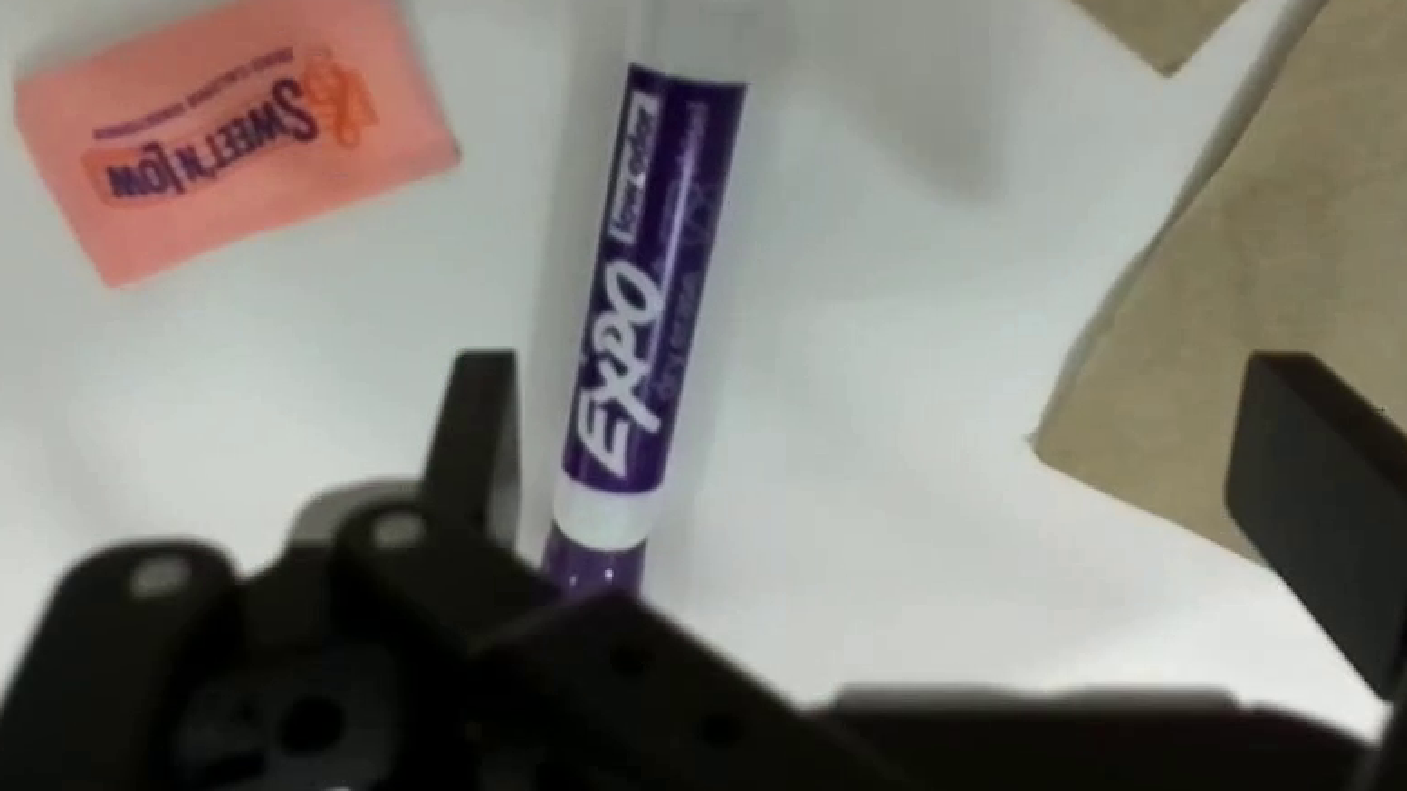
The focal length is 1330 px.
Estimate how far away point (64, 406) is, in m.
0.218
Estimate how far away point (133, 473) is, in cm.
22.2
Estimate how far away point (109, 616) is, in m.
0.102
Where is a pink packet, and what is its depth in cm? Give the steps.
Pixel: (245, 120)
Endpoints: (53, 193), (415, 56)
Apparent span = sqrt((415 - 53)^2 + (193 - 56)^2) = 387 px
True span ≈ 6.0 cm
Depth = focal length * true span / apparent span = 1330 * 6.0 / 387 = 20.6 cm
